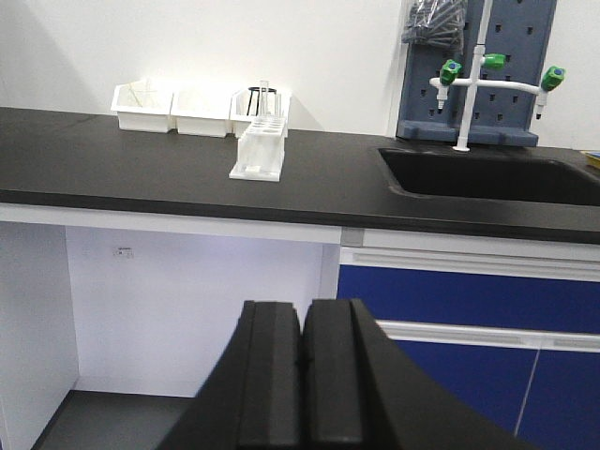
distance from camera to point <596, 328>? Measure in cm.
86cm
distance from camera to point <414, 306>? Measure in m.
0.84m
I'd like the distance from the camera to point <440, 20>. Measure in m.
1.27m
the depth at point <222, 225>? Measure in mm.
780mm
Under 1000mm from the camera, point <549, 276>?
yes
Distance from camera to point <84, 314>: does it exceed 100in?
no
